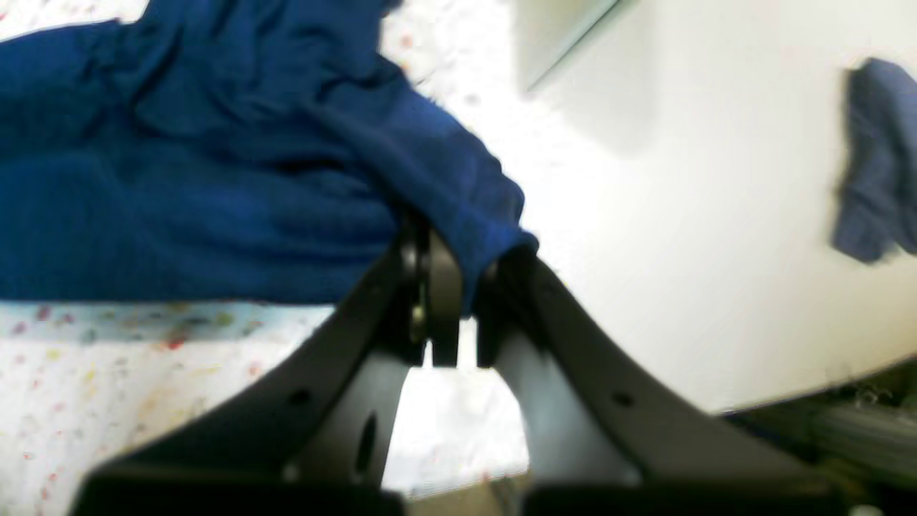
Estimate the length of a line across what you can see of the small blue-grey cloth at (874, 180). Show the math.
Physical span ~ 28.9 cm
Edges: (874, 58), (874, 262)
Span in pixels = 262 - 58 = 204 px
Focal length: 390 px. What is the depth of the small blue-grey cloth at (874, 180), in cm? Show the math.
Distance from the camera = focal length * physical span / span in pixels = 390 * 28.9 / 204 = 55.2 cm
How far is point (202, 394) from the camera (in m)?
0.341
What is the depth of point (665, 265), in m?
0.469
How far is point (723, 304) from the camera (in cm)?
49.3
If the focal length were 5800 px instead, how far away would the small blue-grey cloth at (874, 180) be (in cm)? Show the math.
Distance from the camera = focal length * physical span / span in pixels = 5800 * 28.9 / 204 = 821.7 cm
